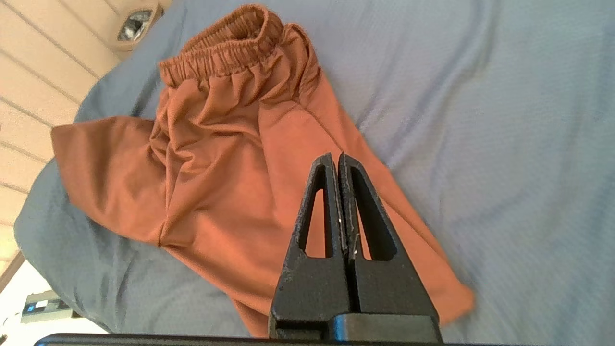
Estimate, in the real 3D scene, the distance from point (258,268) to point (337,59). roughly 31.5 cm
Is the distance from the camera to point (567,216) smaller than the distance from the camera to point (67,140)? yep
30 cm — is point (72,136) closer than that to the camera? nope
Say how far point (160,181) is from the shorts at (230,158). Looks like 10.3 cm.
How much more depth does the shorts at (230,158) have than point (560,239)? 11.8 cm farther.
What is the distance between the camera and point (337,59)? Roughly 45.9 cm from the viewpoint.
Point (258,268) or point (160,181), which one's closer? Point (258,268) is nearer.
